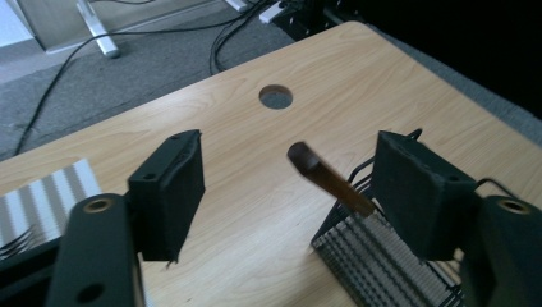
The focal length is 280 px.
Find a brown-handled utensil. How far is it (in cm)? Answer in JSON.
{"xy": [311, 165], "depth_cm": 11.2}
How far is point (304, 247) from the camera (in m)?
0.285
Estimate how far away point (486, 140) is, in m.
0.379
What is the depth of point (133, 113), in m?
0.371
